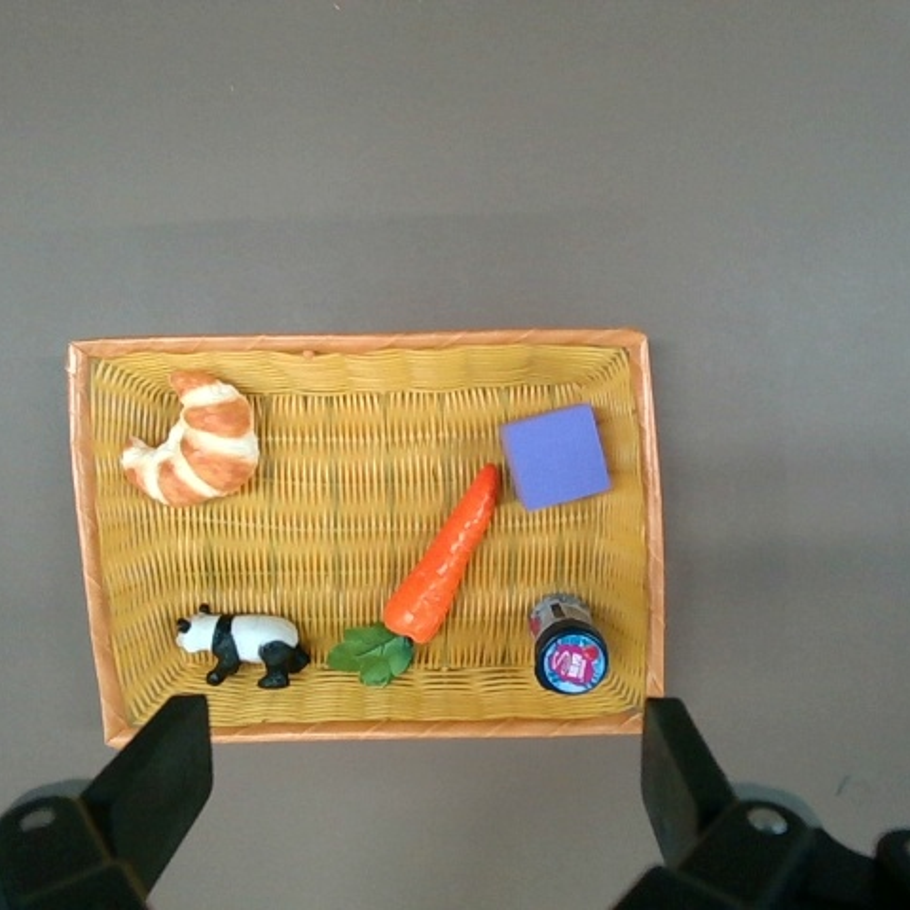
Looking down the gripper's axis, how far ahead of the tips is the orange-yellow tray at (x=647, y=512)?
Something like 13.3 inches.
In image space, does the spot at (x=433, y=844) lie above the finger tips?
No.
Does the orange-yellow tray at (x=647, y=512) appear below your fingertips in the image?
No.
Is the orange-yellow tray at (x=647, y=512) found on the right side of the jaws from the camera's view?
Yes.
